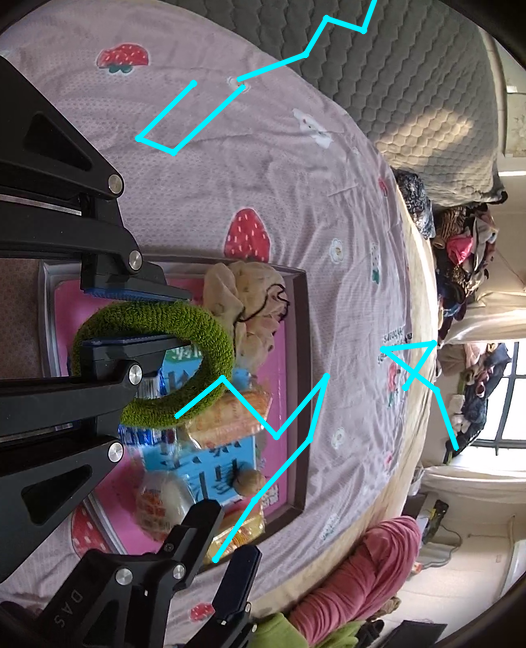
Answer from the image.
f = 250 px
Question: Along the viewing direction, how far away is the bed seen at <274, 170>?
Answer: 25.6 cm

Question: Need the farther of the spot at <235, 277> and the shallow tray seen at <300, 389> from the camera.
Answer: the shallow tray seen at <300, 389>

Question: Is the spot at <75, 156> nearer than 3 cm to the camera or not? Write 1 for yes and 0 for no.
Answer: 0

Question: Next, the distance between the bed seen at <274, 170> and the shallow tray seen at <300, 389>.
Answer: 25.1 cm

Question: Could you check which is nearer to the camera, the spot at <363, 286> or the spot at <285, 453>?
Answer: the spot at <285, 453>

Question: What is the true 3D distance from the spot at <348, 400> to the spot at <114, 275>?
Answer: 36.2 cm

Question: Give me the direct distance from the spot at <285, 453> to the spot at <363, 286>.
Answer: 27.6 cm

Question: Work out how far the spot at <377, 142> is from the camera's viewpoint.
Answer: 57.6 cm

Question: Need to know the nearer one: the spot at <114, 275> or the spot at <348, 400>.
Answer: the spot at <114, 275>

